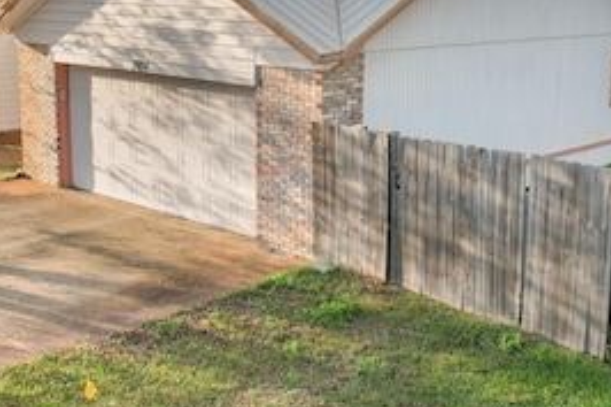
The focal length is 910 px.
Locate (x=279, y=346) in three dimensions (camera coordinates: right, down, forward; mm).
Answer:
(-269, 1412, 9135)

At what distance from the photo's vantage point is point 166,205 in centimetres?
1434

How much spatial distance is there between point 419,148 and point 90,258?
4.74 m

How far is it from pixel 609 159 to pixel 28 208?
11320 millimetres

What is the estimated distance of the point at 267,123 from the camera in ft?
39.4

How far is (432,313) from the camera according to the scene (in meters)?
9.85

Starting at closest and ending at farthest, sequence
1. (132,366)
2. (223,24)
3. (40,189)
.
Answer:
1. (132,366)
2. (223,24)
3. (40,189)

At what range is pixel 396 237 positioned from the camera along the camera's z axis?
1054 cm

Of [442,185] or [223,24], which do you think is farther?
[223,24]

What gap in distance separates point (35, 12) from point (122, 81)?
2387 mm

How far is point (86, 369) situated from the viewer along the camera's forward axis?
8.57m

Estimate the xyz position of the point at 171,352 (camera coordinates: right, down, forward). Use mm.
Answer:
(-1321, 1455, 8951)

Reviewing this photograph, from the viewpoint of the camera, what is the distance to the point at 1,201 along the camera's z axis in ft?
49.9

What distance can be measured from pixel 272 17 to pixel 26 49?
675 centimetres

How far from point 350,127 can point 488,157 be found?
226 centimetres

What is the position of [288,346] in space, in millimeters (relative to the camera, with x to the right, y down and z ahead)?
(-176, 1405, 9090)

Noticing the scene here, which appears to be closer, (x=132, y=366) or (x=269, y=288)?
(x=132, y=366)

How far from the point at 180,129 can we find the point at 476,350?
6.60 metres

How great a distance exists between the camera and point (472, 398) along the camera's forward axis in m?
7.92

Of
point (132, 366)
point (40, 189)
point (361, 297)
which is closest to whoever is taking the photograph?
point (132, 366)

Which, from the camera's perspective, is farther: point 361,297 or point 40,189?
point 40,189

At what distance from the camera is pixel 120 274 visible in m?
11.4

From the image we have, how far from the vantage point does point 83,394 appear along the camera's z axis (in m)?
8.01
